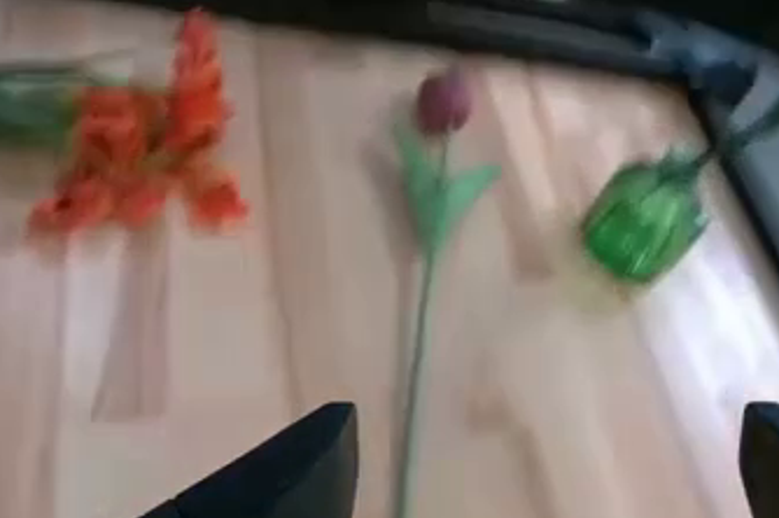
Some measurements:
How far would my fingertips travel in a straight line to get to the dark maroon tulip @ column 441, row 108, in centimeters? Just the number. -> 41.3
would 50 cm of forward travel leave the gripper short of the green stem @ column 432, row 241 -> Nope.
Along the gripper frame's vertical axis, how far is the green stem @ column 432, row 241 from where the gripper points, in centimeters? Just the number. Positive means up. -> -6.2
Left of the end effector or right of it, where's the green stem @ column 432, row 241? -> left
